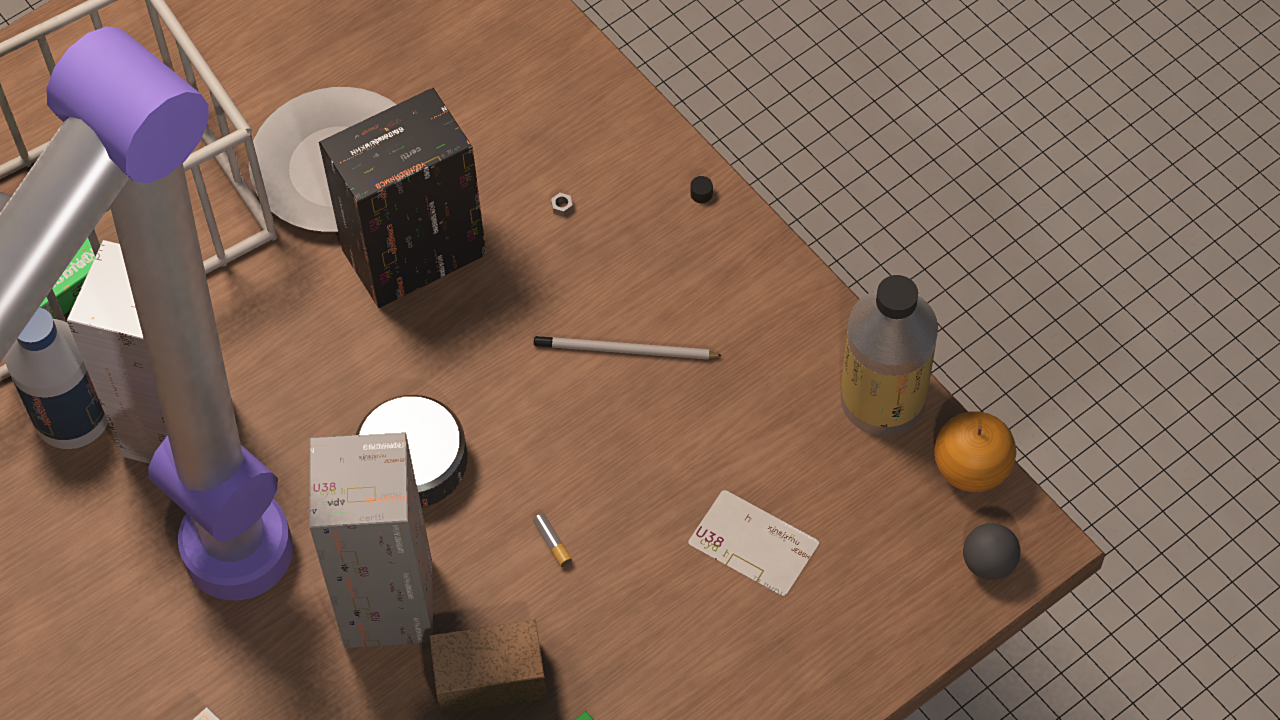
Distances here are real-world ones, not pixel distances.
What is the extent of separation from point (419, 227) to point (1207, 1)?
54.35 inches

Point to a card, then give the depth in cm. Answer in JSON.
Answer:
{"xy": [753, 542], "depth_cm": 197.8}

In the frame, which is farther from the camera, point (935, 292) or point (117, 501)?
point (935, 292)

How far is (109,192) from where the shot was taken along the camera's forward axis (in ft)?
4.905

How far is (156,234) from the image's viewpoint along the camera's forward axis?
5.154ft

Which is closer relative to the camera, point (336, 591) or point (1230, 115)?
point (336, 591)

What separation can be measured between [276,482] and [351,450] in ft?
0.360

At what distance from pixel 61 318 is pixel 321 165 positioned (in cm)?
25.5

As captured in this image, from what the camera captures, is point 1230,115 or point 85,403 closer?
point 85,403

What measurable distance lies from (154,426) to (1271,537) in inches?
50.80

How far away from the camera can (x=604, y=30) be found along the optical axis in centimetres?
306.2

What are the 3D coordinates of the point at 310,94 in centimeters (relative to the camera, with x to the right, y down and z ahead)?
(-27.5, -22.1, 217.0)

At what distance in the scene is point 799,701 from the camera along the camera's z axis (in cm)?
191.5

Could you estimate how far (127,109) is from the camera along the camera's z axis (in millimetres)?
1465

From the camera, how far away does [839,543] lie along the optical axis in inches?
77.84

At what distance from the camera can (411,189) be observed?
1.974 meters

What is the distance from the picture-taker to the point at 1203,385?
2.816 metres

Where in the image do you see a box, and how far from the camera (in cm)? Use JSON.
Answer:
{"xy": [488, 667], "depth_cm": 188.6}

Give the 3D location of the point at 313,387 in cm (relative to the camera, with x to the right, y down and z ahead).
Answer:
(-25.7, 2.2, 205.1)
